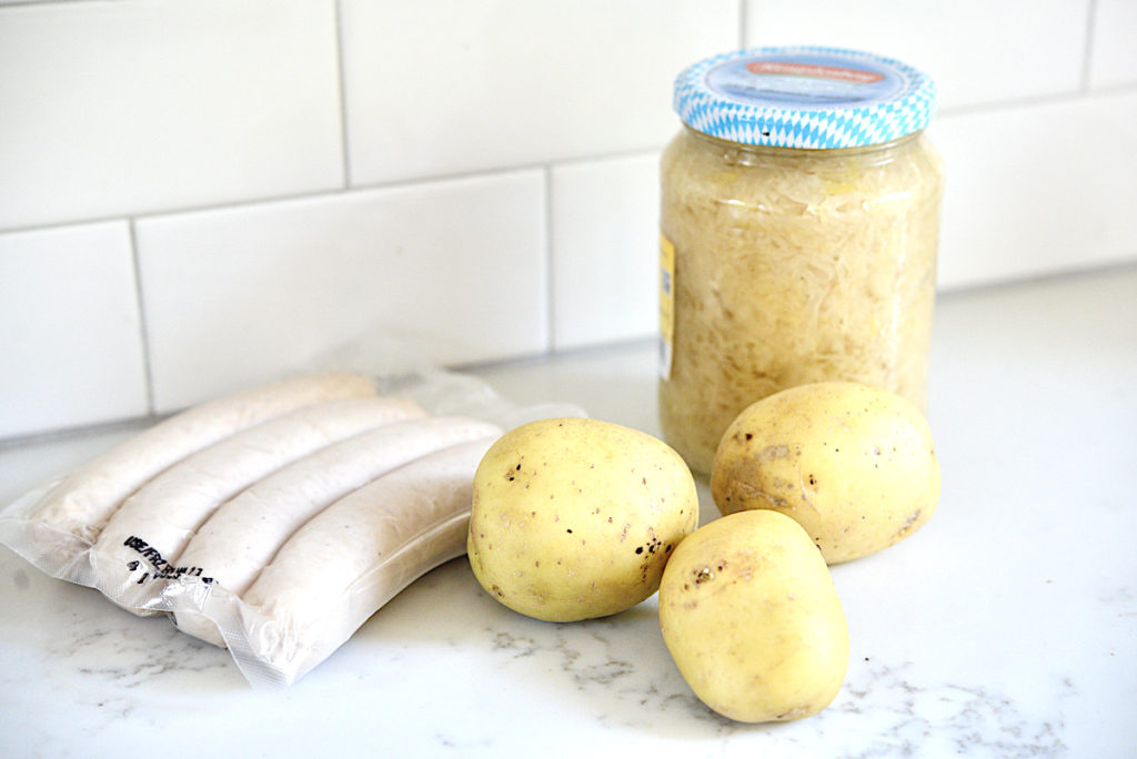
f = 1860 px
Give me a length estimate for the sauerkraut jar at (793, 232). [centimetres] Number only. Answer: 15
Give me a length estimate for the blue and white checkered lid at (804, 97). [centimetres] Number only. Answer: 8
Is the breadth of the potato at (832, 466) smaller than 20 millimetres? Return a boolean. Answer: False
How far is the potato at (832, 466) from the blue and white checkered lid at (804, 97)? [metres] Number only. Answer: 0.12
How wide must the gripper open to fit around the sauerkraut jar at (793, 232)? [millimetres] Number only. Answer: 92
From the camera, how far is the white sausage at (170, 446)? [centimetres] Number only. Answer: 62
